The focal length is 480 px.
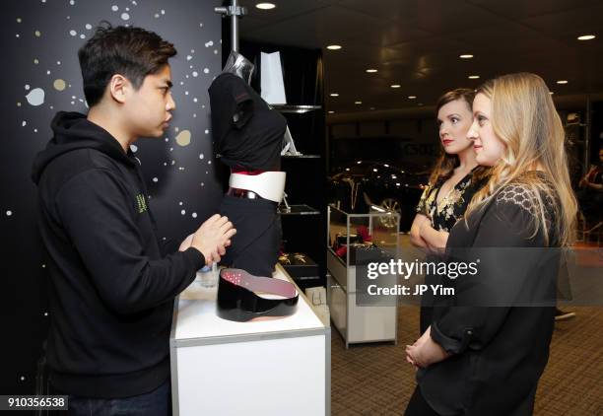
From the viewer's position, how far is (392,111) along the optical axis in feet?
41.9

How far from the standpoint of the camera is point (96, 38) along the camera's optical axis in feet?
3.63

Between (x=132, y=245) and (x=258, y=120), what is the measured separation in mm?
737

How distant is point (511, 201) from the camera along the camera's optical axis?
1.09 metres

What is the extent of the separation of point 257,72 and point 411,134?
13.5 metres

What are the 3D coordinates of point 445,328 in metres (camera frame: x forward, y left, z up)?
(1.17, -0.35, -0.29)

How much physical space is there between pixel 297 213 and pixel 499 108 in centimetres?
210

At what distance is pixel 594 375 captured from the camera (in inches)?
120

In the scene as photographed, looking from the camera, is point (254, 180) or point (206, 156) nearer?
point (254, 180)

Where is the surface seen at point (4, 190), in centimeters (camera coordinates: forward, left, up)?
(173, 107, 6)

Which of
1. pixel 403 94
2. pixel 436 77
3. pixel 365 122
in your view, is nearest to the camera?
pixel 436 77

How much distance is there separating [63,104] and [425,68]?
4.80 metres

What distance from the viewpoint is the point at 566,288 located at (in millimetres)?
1896

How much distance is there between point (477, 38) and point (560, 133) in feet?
10.9

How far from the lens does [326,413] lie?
1286 mm

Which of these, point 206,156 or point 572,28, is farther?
point 572,28

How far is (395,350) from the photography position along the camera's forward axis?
3.47m

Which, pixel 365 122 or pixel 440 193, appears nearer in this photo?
pixel 440 193

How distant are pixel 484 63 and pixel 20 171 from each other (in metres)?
4.96

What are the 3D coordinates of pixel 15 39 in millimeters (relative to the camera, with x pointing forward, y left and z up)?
(1685, 1008, 592)

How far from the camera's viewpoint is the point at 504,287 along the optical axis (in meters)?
1.10

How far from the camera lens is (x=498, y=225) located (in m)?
1.09

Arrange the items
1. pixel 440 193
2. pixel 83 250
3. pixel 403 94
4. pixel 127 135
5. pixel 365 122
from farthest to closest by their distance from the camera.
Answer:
pixel 365 122 > pixel 403 94 > pixel 440 193 > pixel 127 135 > pixel 83 250
